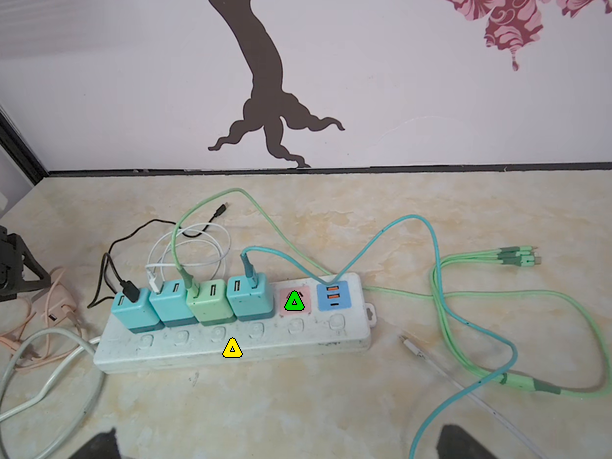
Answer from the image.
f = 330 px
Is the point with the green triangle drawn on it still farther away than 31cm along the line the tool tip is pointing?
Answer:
nope
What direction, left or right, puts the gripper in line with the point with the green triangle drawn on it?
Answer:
right
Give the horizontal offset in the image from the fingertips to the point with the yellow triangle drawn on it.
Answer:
4.3cm left
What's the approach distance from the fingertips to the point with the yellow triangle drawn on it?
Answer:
approximately 20.5cm
